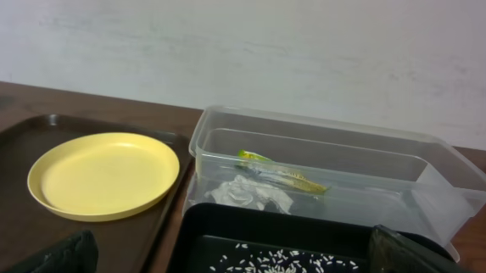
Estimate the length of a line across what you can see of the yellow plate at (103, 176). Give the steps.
Physical span ≈ 18.1 cm
Edge pixels: (28, 177), (176, 177)
Span in the image = 176 - 28 = 148 px
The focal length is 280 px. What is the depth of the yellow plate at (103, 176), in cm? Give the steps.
Depth = focal length × physical span / span in the image = 280 × 18.1 / 148 = 34.2 cm
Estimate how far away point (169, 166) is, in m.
0.400
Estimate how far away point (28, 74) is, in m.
0.616
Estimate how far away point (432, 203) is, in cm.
31.8
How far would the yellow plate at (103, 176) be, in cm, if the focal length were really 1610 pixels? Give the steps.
Depth = focal length × physical span / span in the image = 1610 × 18.1 / 148 = 196.9 cm
